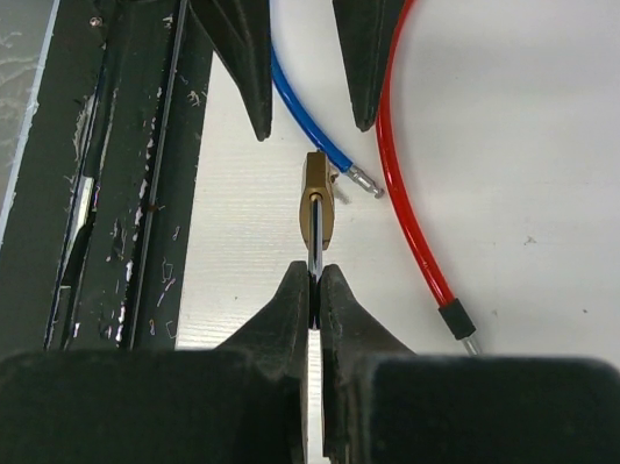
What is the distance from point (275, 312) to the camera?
0.333ft

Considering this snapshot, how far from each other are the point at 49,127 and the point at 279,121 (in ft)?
0.697

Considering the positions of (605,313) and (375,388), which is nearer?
(375,388)

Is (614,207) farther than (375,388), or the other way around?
(614,207)

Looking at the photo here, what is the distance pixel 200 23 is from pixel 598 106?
31.3 cm

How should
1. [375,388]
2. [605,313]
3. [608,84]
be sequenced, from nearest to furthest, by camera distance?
[375,388], [605,313], [608,84]

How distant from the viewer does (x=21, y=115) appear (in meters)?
0.421

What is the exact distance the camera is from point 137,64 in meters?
0.420

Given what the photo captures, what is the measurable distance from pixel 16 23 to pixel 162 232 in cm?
27.3

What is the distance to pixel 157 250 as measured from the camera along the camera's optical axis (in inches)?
15.23

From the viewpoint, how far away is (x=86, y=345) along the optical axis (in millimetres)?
362

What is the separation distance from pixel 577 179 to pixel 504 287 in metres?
0.103

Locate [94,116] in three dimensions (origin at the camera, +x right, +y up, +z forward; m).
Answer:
(-0.195, 0.105, 0.412)

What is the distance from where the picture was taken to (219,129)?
394mm

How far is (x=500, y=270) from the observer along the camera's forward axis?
1.092ft

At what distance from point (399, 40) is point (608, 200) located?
21.3cm

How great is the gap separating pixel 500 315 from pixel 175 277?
25.5 cm

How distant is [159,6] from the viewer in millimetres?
433

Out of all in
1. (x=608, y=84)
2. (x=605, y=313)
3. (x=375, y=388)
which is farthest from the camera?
(x=608, y=84)

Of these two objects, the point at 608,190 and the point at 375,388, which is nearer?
the point at 375,388

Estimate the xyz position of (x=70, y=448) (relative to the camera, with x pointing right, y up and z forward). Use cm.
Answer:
(-1.6, -1.5, 3.1)

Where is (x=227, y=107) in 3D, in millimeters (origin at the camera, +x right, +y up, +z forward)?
(-72, 109, 398)

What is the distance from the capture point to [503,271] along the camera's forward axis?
0.332 meters
